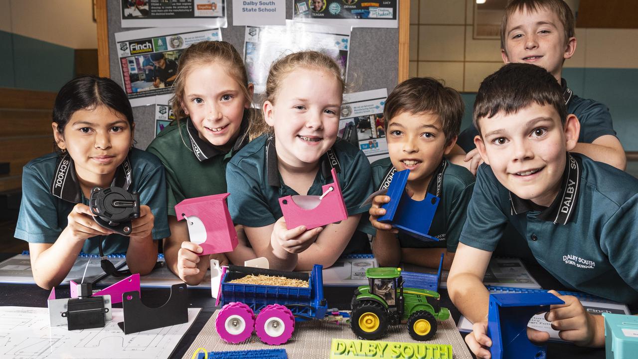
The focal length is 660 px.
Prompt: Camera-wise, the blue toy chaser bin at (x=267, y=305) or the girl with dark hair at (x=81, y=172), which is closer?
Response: the blue toy chaser bin

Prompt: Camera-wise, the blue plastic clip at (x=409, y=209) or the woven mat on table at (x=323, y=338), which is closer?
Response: the woven mat on table

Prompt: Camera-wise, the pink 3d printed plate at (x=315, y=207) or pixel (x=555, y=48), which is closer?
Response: the pink 3d printed plate at (x=315, y=207)

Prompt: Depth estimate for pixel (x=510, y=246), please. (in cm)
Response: around 145.1 centimetres

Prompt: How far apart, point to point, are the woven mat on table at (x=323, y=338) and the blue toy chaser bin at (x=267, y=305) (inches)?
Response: around 4.0 inches

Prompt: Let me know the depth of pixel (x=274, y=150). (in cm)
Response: around 137.3 centimetres

